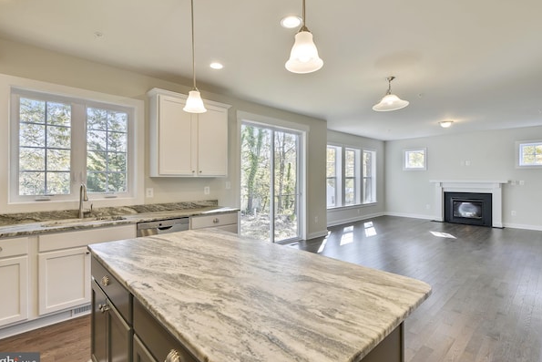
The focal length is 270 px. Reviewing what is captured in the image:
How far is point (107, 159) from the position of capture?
3.03 m

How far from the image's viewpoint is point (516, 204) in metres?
6.75

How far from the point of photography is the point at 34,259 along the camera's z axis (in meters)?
2.16

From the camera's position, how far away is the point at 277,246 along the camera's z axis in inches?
66.7

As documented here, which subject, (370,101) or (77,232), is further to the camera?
(370,101)

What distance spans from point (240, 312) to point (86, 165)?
2.83 meters

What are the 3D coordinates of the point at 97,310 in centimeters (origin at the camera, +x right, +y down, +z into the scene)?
(-103, 77, 160)

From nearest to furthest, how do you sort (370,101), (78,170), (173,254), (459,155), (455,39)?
1. (173,254)
2. (455,39)
3. (78,170)
4. (370,101)
5. (459,155)

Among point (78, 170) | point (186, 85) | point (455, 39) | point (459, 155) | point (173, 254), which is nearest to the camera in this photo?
point (173, 254)

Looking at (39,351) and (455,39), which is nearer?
(39,351)

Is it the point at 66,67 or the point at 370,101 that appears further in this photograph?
the point at 370,101

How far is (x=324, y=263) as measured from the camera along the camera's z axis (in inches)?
53.6

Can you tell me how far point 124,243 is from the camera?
169cm

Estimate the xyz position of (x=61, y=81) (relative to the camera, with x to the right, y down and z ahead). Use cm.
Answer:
(-209, -99, 266)

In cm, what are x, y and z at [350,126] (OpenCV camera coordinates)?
(191, -131, 649)

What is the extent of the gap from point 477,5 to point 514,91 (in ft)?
9.03

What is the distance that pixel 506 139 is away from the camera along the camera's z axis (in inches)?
268

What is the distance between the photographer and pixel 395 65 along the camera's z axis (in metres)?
2.94

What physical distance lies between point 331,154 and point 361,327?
6657mm

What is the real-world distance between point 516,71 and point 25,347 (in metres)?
5.44

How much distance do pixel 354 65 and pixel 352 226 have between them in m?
4.79

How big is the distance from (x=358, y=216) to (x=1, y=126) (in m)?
7.62

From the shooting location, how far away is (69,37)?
2.37 m
